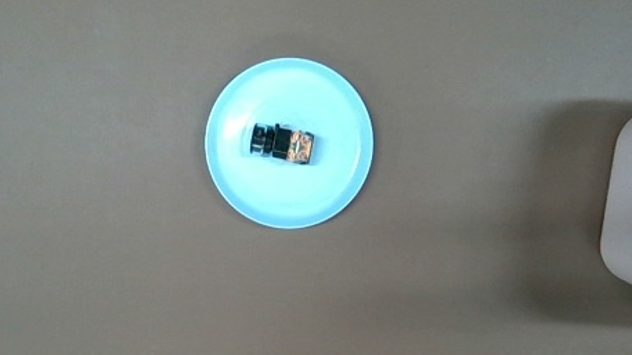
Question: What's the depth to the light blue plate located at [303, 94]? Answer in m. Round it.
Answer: 0.59 m

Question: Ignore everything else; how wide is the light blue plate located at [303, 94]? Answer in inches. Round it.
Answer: 7 in

